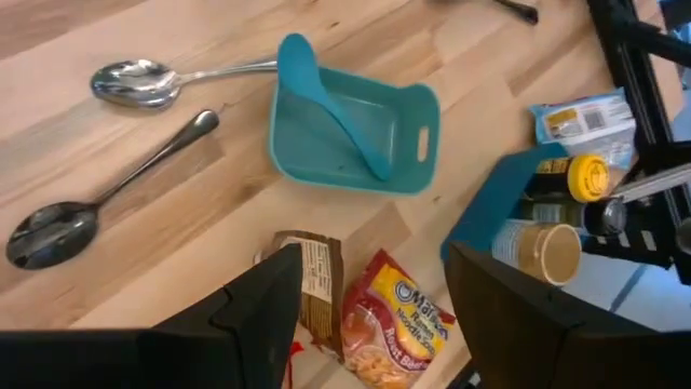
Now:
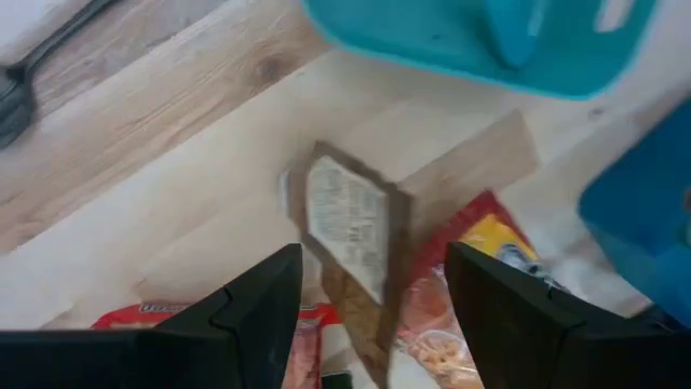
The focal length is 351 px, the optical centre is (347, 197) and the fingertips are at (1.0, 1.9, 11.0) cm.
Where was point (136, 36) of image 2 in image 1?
[166, 180]
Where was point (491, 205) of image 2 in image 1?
[385, 258]
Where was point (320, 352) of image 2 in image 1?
[291, 378]
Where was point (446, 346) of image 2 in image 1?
[374, 355]
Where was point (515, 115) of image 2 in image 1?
[390, 204]
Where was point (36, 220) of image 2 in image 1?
[82, 307]
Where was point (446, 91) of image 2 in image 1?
[349, 196]
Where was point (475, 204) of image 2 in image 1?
[376, 259]
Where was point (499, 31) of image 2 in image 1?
[372, 163]
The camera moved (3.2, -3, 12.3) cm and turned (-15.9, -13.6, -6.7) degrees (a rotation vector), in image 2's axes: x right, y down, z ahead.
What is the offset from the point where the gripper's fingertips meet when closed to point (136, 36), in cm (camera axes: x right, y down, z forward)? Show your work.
In image 1: (166, 180)
Lens distortion: small
With the camera's turn undone = (166, 180) rotated by (15.9, 13.6, 6.7) degrees = (263, 68)
Disparity in x = 263 - 136 = 127 px
Pixels from centre = 263 - 347 = -84 px
Depth = (focal length * move right - pixels from centre * move ahead) / disparity = (351 * 3.2 - (-84) * 12.3) / 127 = (1123.2 - (-1033.2)) / 127 = 2156.4 / 127 = 17.0 cm
Right of the camera: about -10.4 cm
Down from the camera: about -7.9 cm
Offset = (right, down, depth) - fingertips = (-10.4, -7.9, 17.0) - (1.0, 1.9, 11.0) = (-11.4, -9.8, 6.0) cm
If I closed now, would that point be between the fingertips? no
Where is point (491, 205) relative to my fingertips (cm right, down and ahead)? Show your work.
In image 1: (385, 258)
Lens distortion: small
With the camera's turn undone = (385, 258) rotated by (15.9, 13.6, 6.7) degrees = (471, 170)
Disparity in y = 170 - 205 = -35 px
Pixels from centre = 170 - 197 = -27 px
Depth = (focal length * move down - pixels from centre * move ahead) / disparity = (351 * (-3) - (-27) * 12.3) / (-35) = (-1053 - (-332.1)) / (-35) = -720.9 / (-35) = 20.6 cm
Right of the camera = (x - centre x) * depth / focal length = (491 - 347) * 20.6 / 351 = 8.5 cm
Down from the camera = (y - centre y) * depth / focal length = (205 - 197) * 20.6 / 351 = 0.5 cm
Offset = (right, down, depth) - fingertips = (8.5, 0.5, 20.6) - (1.0, 1.9, 11.0) = (7.5, -1.4, 9.6) cm
If I closed now, would that point be between the fingertips? no
